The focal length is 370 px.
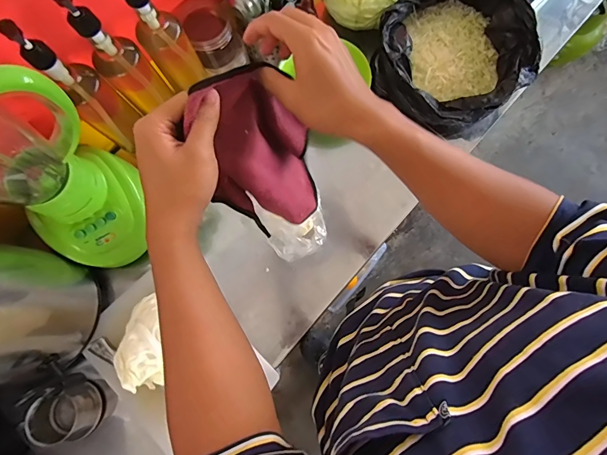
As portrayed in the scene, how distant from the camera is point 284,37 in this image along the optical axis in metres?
0.335

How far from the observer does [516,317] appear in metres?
0.279

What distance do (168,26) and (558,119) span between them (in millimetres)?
1553

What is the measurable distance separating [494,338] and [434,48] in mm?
600

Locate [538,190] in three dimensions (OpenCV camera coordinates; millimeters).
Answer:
(232, -37, 339)

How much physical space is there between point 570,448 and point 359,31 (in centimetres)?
74.1

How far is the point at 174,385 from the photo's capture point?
335 mm

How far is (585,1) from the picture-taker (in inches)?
28.68

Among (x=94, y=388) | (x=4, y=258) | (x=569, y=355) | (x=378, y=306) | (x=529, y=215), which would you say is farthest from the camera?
(x=94, y=388)

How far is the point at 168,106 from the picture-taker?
0.341 metres

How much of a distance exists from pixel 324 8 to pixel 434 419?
765mm

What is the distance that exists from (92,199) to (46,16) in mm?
257

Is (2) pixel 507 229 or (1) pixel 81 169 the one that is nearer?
(2) pixel 507 229

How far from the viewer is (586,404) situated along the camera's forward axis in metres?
0.188

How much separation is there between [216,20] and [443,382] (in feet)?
2.268

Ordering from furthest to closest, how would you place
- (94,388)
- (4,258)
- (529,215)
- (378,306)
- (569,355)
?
(94,388) → (4,258) → (378,306) → (529,215) → (569,355)

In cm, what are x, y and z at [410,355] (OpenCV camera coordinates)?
(9.6, 11.2, 32.0)

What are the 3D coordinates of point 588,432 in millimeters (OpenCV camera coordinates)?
(149, 107, 182)

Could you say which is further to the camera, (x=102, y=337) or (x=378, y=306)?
(x=102, y=337)

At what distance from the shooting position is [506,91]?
0.606 meters

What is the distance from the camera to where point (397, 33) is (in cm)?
64.4

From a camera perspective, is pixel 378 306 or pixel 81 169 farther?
pixel 81 169

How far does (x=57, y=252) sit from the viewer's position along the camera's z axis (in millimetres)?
658
